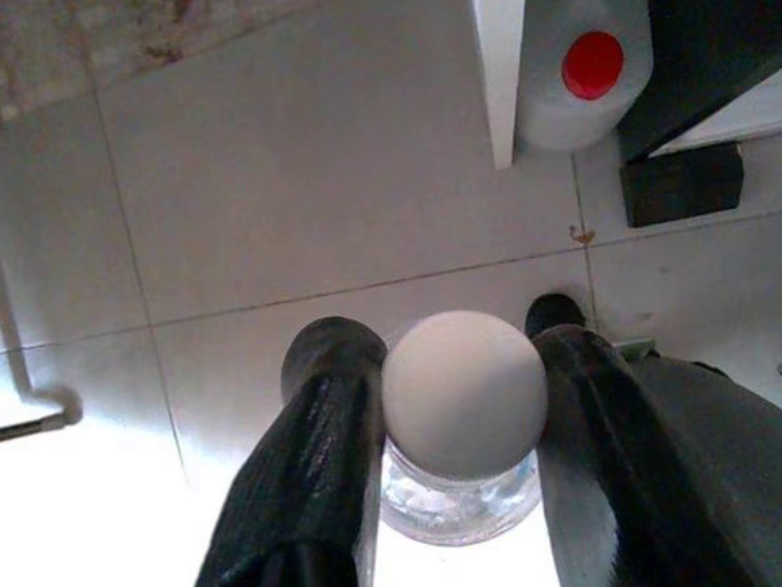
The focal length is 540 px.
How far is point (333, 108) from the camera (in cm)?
64.3
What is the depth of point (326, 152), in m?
0.651
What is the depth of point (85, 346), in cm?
75.2
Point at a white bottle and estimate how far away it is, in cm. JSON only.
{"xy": [586, 63], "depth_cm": 41.6}
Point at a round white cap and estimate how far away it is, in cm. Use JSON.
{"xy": [463, 377], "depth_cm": 8.5}
